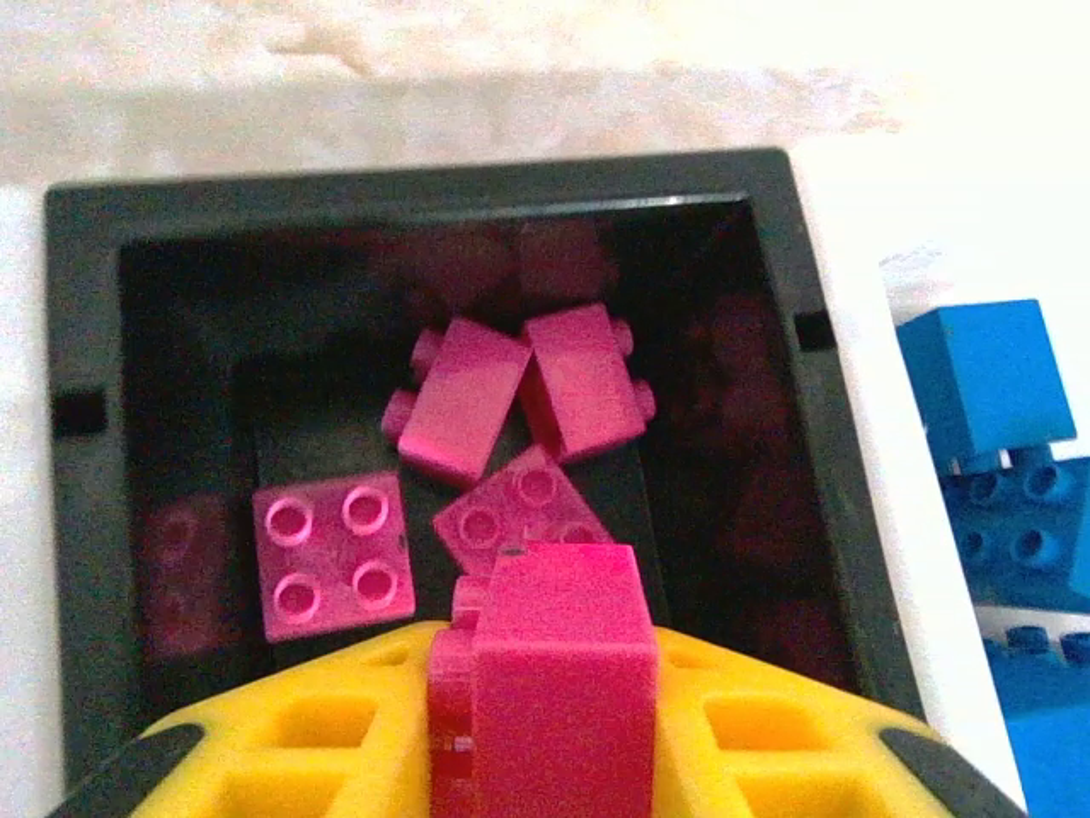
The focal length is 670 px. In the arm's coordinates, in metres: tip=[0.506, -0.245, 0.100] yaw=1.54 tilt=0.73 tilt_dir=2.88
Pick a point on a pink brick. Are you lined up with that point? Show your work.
Pink brick: pixel (552, 682)
Where the gripper would land, going straight down: (539, 659)
Error right in the picture ≈ -0.005 m
Error up in the picture ≈ 0.001 m
Picture right, in the arm's axes = (cos(yaw), sin(yaw)) = (cos(1.54), sin(1.54)) = (0.031, 1.000)
Picture up, in the arm's axes = (-sin(yaw), cos(yaw)) = (-1.000, 0.031)
Move = error right · picture right + error up · picture up = -0.005 · (0.031, 1.000) + 0.001 · (-1.000, 0.031) = (-0.001, -0.005) m
New position = tip + move = (0.506, -0.245) + (-0.001, -0.005) = (0.505, -0.250) m
Length of the move = √((-0.001)² + (-0.005)²) = 0.005 m
Lined up (within 0.02 m)? 0.005 < 0.02, so yes
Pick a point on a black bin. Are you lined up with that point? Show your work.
Black bin: pixel (424, 198)
Where the gripper would land, going straight down: (539, 659)
Error right in the picture ≈ -0.019 m
Error up in the picture ≈ 0.068 m
Picture right, in the arm's axes = (cos(yaw), sin(yaw)) = (cos(1.54), sin(1.54)) = (0.031, 1.000)
Picture up, in the arm's axes = (-sin(yaw), cos(yaw)) = (-1.000, 0.031)
Move = error right · picture right + error up · picture up = -0.019 · (0.031, 1.000) + 0.068 · (-1.000, 0.031) = (-0.069, -0.017) m
New position = tip + move = (0.506, -0.245) + (-0.069, -0.017) = (0.437, -0.262) m
Length of the move = √((-0.069)² + (-0.017)²) = 0.071 m
Lined up (within 0.02 m)? 0.071 ≥ 0.02, so no
